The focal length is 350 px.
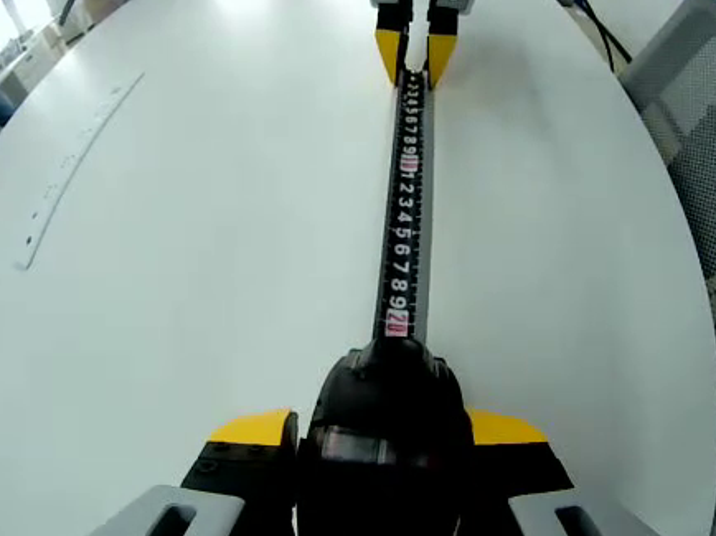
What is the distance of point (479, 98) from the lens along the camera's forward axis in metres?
0.249

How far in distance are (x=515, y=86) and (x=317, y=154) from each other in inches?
7.23

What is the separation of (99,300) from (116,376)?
6.3cm

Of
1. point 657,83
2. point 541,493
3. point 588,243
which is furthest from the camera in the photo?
point 657,83

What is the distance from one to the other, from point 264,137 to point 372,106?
0.289ft

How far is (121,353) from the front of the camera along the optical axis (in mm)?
188

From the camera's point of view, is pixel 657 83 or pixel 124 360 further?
pixel 657 83

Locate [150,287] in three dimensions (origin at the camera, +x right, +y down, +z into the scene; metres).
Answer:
(-0.141, 0.015, 0.207)

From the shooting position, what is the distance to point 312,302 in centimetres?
18.9

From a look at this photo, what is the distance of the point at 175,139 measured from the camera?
0.274m

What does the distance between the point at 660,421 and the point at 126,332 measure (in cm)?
33.9

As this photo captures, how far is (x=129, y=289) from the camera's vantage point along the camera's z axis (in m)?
0.209

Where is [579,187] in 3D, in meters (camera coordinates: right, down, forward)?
(0.153, -0.055, 0.202)

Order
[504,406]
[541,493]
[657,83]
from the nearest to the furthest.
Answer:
[541,493], [504,406], [657,83]

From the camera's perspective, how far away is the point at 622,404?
0.141 metres

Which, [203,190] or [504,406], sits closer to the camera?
[504,406]

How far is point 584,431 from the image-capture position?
14.0cm

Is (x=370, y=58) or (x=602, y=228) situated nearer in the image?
(x=602, y=228)

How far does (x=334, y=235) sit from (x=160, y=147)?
20.3 cm

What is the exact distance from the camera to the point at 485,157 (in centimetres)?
22.1

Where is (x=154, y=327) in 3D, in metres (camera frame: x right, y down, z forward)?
(-0.131, 0.039, 0.194)

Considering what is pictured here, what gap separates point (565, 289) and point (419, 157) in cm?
12.6

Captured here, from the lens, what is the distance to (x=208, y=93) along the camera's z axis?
0.301 meters
